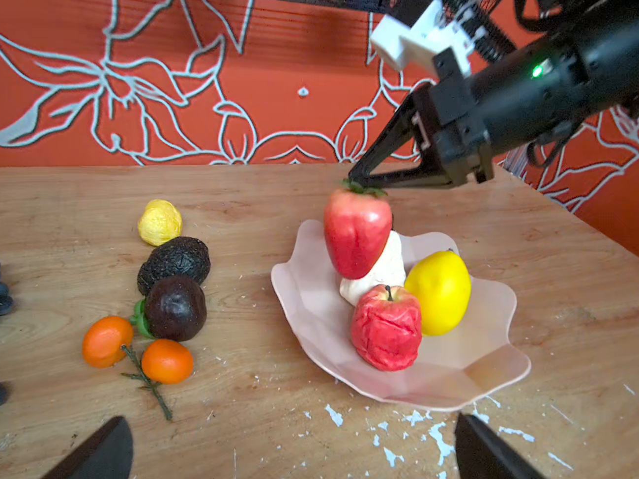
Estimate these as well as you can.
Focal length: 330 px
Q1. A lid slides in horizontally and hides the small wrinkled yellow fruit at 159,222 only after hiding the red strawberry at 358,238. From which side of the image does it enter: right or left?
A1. Right.

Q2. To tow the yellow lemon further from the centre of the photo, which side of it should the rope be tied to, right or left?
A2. Right.

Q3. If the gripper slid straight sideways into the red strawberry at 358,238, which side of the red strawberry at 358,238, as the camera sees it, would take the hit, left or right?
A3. Left.

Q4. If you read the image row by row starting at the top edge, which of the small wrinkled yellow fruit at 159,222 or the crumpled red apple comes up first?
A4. The small wrinkled yellow fruit.

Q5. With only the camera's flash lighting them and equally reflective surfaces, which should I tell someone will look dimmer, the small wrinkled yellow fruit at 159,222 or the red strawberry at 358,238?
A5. The small wrinkled yellow fruit.

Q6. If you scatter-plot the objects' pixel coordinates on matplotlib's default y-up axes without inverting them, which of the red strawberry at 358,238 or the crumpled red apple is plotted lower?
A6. The red strawberry.

